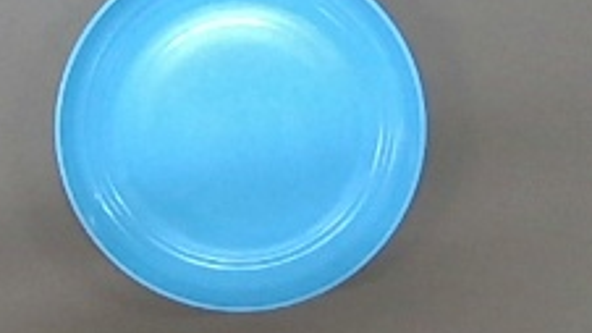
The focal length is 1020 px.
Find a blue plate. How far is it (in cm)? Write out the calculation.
Pixel: (239, 103)
Edges: (56, 128), (425, 128)
Size in the image = 425 − 56 = 369 px
Physical size ≈ 19.7 cm
Depth = focal length × physical size ÷ size in the image = 1020 × 19.7 ÷ 369 = 54.5 cm
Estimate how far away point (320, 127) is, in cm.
56.0
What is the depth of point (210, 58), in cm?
55.7
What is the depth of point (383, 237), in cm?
54.5
